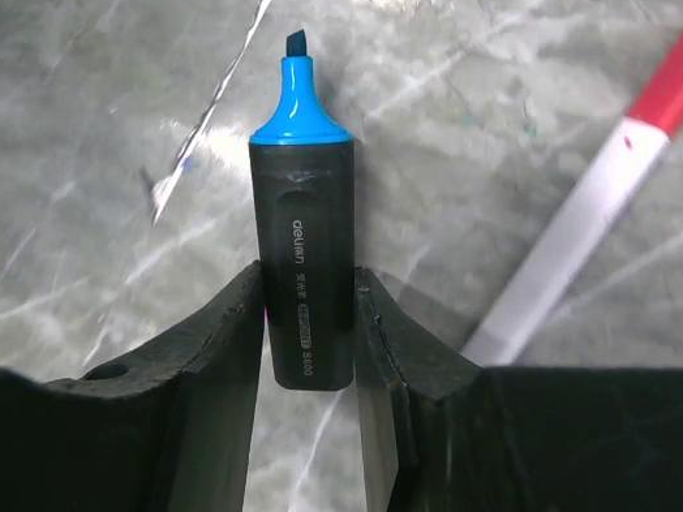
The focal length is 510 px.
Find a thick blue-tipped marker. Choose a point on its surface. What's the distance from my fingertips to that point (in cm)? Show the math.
Where the fingertips would meet: at (308, 281), depth ≈ 14.9 cm
Thick blue-tipped marker: at (300, 151), depth ≈ 12.8 cm
Forward = object depth - fingertip depth = 12.8 - 14.9 = -2.1 cm
Right of the fingertips ≈ -0.1 cm
Down from the fingertips ≈ -3.5 cm
Total distance = √(forward² + right² + down²) = √((-2.1)² + (-0.1)² + (-3.5)²) = 4.1 cm
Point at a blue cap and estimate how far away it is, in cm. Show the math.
Position in the image: (300, 121)
Edges: (299, 56), (301, 143)
Apparent span = √((301 - 299)² + (143 - 56)²) = 87 px
Physical span ≈ 2.2 cm
Distance = focal length × physical span / apparent span = 510 × 2.2 / 87 = 12.9 cm
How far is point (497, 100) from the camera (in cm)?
14.0
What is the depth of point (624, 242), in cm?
14.1
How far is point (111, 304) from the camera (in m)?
0.176
